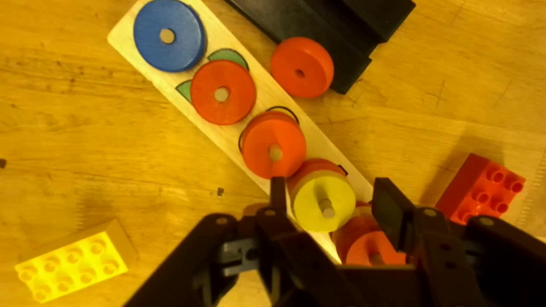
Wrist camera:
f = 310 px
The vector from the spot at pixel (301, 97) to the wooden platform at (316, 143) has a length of 3.1 centimetres.
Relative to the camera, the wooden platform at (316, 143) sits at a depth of 20.1 centimetres.
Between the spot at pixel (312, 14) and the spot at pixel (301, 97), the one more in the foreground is the spot at pixel (312, 14).
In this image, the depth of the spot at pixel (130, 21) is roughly 17.2 centimetres.
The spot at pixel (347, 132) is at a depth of 20.9 centimetres.
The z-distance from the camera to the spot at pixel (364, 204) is 20.7 centimetres.
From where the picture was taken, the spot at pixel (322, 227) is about 17.8 centimetres away.
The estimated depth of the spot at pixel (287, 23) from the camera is 17.5 centimetres.
